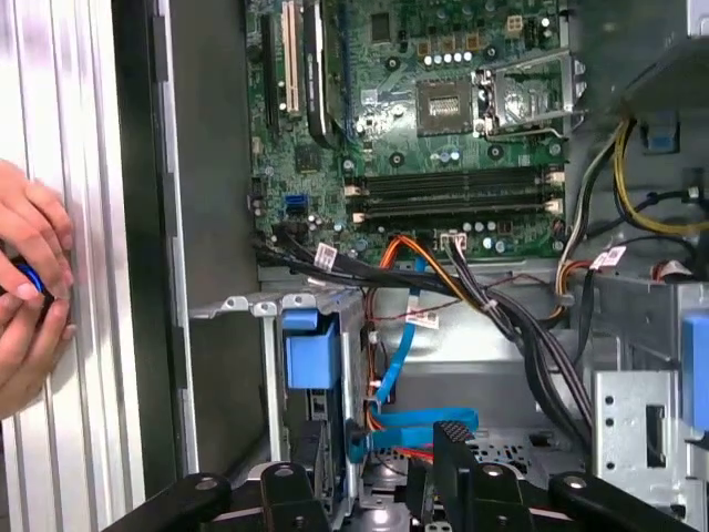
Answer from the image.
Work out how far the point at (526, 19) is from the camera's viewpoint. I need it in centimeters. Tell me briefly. The point at (526, 19) sits about 32.4 cm away.
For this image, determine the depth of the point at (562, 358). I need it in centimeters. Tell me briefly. Roughly 26.1 cm.
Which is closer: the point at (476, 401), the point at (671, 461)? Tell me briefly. It's the point at (671, 461).
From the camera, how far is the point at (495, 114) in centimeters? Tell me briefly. I'd say 32.7 cm.
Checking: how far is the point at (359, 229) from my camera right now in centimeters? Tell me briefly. Roughly 35.2 cm.
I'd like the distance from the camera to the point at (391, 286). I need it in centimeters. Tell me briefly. 30.1 cm or so.
